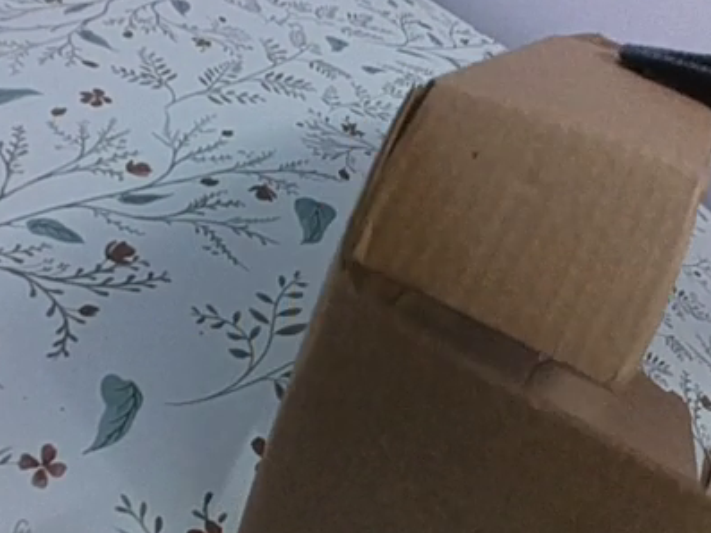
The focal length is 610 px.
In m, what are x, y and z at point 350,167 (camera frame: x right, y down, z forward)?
(-0.003, -0.051, 0.312)

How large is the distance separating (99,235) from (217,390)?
0.254 ft

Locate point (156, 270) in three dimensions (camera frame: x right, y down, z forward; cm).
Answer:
(-7.1, 0.1, 21.0)

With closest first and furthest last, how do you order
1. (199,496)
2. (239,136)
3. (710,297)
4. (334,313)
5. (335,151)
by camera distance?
(334,313) → (199,496) → (239,136) → (335,151) → (710,297)

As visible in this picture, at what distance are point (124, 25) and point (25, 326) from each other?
0.801ft

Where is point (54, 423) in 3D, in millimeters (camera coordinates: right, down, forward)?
(-84, 43, 153)

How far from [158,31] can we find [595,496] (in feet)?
1.190

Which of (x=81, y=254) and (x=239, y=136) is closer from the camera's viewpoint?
(x=81, y=254)

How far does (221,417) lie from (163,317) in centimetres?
4.2

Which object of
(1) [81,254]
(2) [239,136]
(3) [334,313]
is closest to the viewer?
(3) [334,313]

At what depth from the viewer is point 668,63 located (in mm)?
154

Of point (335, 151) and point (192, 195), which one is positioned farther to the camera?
point (335, 151)

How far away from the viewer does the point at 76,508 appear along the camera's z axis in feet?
0.453

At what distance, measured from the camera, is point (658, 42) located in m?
0.582

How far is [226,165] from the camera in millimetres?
272

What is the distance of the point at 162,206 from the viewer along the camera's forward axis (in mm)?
236

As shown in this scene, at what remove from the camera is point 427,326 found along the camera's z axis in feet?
0.265

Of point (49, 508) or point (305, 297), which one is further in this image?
point (305, 297)

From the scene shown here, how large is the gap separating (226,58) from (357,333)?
31.6 centimetres

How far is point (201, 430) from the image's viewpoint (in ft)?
0.561

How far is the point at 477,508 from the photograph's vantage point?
8.8 cm

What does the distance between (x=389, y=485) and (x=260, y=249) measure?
16.0cm

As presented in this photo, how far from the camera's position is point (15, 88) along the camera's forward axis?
25.6cm
